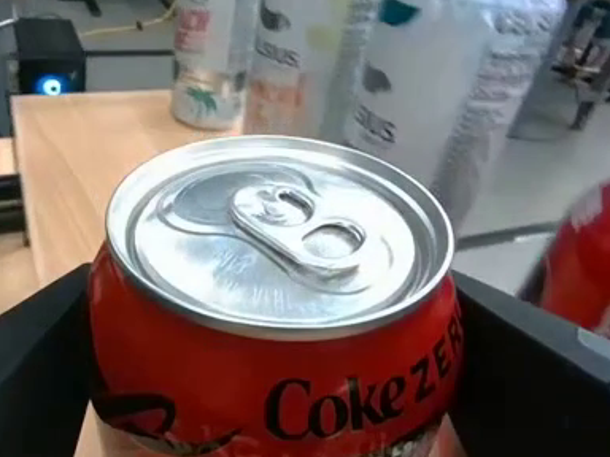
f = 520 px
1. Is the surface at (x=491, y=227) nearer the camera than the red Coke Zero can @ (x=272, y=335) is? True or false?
false
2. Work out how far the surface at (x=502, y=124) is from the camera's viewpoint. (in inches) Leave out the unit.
7.0
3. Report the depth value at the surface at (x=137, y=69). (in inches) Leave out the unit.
113.3
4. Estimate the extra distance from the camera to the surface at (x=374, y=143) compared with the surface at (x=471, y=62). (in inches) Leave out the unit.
1.1
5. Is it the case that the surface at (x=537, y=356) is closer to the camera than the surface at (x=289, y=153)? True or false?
true
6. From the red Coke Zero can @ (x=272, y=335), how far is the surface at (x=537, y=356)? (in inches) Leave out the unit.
1.5
